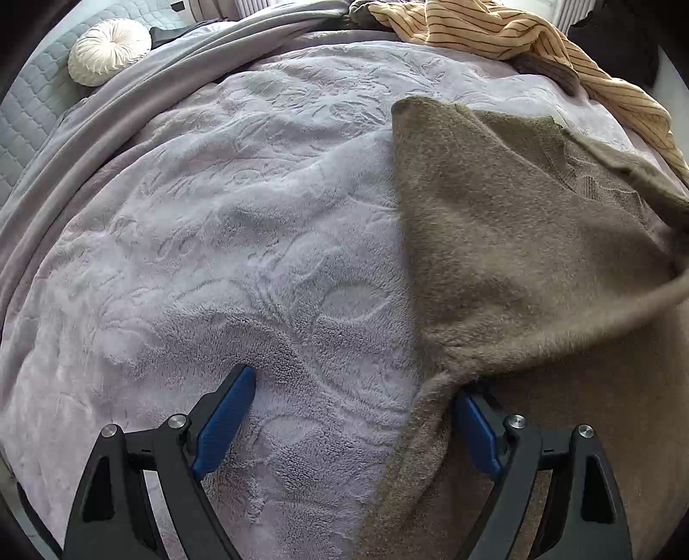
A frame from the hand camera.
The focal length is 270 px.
- real distance the spot at <422, 186> to the spot at <128, 315>: 206 millimeters
- the spot at <422, 186> distance from viewpoint: 139 millimeters
- distance from the spot at <488, 175> to the spot at <379, 169>: 72 millimeters
- the spot at <339, 187>-the spot at <488, 175> closer to camera: the spot at <488, 175>
- the spot at <379, 169> observed depth: 166 millimeters
- 3D dist the spot at <339, 187> to the spot at <325, 462>: 158 millimeters
